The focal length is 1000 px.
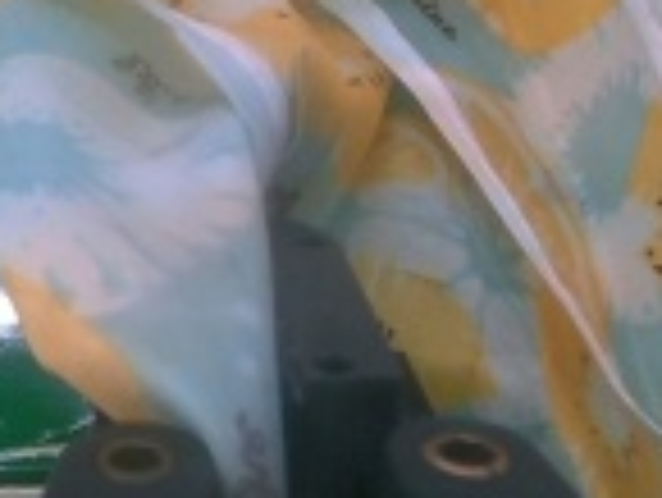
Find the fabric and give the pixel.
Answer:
(604, 79)

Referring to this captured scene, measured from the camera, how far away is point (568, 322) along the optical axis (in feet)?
0.681

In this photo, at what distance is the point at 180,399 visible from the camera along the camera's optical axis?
3.21 inches

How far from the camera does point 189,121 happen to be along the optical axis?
0.354 ft

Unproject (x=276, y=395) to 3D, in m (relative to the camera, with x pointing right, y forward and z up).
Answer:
(-0.005, 0.083, -0.012)

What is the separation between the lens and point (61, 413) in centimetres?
11.5

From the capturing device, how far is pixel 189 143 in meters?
0.104

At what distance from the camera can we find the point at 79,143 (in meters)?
0.100

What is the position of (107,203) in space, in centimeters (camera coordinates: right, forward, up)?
(-2.2, 9.4, 0.4)

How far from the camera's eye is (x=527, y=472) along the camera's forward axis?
72mm

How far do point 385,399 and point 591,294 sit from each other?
13.9cm

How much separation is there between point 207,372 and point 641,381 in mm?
142

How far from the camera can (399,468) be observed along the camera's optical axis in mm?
71

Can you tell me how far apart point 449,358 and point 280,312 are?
0.374ft
